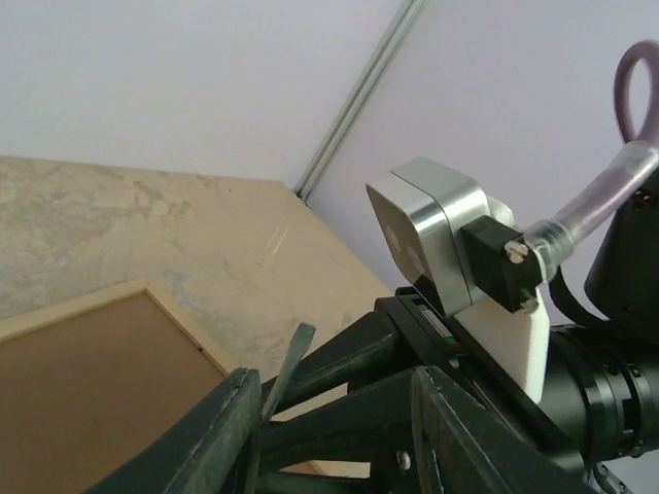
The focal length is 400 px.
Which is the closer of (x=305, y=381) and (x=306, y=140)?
(x=305, y=381)

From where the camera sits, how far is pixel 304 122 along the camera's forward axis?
0.780m

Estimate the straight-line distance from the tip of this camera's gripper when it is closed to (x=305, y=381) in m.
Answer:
0.052

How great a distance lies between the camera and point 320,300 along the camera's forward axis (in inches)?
23.04

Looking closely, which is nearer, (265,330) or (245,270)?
(265,330)

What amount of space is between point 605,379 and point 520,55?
0.642 meters

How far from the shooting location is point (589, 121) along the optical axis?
0.593m

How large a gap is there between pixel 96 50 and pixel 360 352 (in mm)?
500

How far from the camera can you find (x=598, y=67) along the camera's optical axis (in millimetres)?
583

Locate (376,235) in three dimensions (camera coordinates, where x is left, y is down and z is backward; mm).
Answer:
(-91, -26, -813)

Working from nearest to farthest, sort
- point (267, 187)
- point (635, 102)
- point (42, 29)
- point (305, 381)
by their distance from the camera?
point (305, 381) < point (42, 29) < point (635, 102) < point (267, 187)

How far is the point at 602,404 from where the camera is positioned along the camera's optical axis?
0.474ft

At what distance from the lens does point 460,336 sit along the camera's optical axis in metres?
0.151

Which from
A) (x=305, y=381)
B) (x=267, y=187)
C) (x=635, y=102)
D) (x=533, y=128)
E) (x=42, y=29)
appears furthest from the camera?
(x=267, y=187)

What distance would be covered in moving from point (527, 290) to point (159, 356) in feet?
1.126

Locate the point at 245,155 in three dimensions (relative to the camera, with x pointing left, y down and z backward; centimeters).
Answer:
(15.7, -16.9, -73.7)

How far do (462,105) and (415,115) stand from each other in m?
0.089

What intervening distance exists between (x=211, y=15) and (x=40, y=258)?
1.195 ft

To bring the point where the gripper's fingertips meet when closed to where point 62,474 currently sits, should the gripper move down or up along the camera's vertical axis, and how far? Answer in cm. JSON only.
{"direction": "down", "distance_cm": 11.3}

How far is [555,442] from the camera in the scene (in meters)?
0.113

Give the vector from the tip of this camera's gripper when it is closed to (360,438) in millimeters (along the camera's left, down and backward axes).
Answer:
(-8, 25, -29)

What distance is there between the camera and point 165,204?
1.861 ft

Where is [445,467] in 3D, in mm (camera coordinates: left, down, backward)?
(-22, 41, -75)

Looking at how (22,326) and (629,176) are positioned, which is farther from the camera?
(22,326)

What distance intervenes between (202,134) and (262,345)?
0.370m

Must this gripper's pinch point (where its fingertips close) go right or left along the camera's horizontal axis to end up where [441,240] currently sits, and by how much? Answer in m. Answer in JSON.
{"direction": "right", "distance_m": 0.030}

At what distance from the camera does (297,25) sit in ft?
2.019
